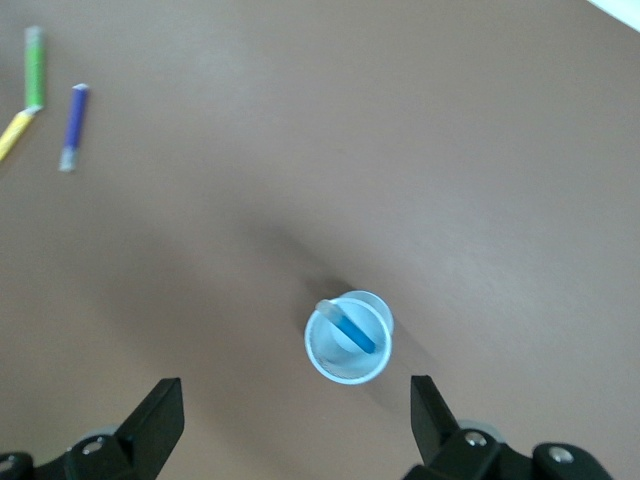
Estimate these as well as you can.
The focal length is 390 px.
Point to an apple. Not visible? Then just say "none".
none
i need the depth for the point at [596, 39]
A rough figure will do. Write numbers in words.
four hundred forty-four millimetres
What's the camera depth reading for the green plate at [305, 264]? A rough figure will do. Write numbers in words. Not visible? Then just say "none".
none
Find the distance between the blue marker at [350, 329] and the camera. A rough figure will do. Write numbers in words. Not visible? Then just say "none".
four hundred thirty-three millimetres
